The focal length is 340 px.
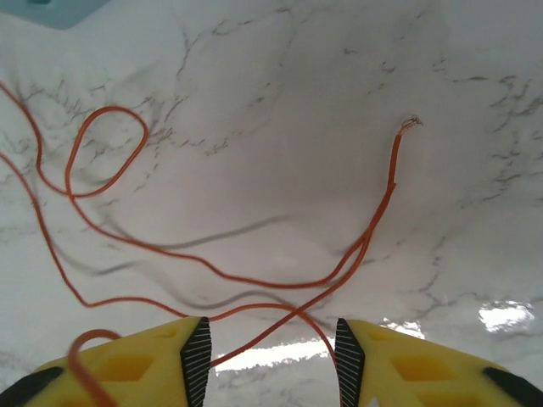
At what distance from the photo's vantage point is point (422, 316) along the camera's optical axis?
120 mm

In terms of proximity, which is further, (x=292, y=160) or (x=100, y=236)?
(x=100, y=236)

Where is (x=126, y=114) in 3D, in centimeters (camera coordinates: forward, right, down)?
(14.2, -6.2, -3.9)

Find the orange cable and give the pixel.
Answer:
[255,281]

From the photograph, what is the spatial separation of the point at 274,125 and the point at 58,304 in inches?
5.89

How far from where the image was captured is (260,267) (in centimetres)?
13.6

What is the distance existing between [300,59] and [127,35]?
0.074 metres

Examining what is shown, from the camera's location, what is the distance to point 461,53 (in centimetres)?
10.3

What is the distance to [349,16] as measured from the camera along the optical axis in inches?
4.34

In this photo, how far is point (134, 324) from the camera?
0.531 feet

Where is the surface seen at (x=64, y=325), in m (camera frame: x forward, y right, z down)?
(0.177, -0.110, 0.064)

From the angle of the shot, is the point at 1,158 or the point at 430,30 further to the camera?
the point at 1,158

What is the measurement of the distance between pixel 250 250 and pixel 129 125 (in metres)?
0.075

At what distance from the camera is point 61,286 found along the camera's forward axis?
172 millimetres

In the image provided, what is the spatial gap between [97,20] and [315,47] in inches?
3.70

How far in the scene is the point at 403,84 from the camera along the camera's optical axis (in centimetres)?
10.9

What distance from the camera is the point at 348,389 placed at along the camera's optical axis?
3.52 inches

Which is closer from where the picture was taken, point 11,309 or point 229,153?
point 229,153
